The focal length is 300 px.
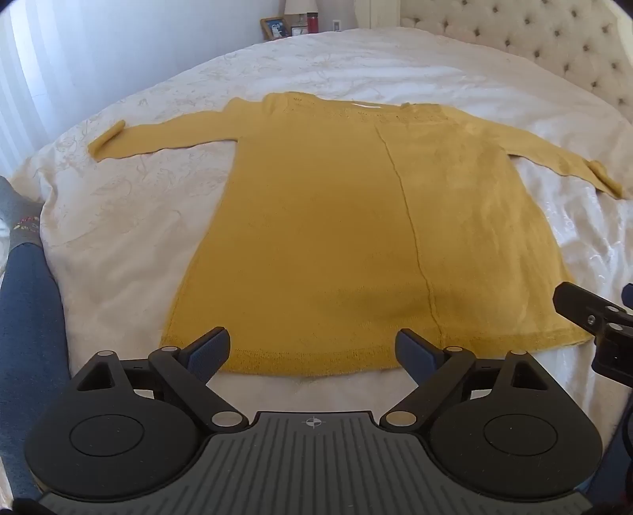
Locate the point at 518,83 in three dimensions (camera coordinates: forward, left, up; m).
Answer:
(0.609, -0.637, 0.557)

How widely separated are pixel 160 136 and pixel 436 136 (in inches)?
18.45

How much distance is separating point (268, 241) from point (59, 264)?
0.949 ft

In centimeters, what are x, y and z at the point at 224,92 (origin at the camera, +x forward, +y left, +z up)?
(54.1, 19.1, 37.3)

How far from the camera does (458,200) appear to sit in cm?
29.8

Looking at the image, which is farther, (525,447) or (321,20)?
(321,20)

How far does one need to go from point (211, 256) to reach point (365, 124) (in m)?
0.320

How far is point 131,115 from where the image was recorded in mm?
511

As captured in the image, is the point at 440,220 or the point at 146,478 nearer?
the point at 146,478

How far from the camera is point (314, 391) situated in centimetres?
19.1

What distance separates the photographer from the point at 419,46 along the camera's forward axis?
0.818 m

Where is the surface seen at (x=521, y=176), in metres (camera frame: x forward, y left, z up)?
(0.342, -0.310, 0.130)

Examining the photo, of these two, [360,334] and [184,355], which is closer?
[184,355]

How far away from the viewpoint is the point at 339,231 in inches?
10.90

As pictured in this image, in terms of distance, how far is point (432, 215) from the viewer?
28.5cm

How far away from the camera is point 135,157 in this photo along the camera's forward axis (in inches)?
16.03

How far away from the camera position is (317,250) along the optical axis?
0.866ft

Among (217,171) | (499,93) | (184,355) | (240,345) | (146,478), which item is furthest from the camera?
(499,93)

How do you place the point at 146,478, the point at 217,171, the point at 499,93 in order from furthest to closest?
the point at 499,93, the point at 217,171, the point at 146,478

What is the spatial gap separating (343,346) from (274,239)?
0.398 feet

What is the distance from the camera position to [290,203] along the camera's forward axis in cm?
30.5

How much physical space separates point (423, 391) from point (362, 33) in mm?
1366

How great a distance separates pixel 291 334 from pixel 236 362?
46 millimetres
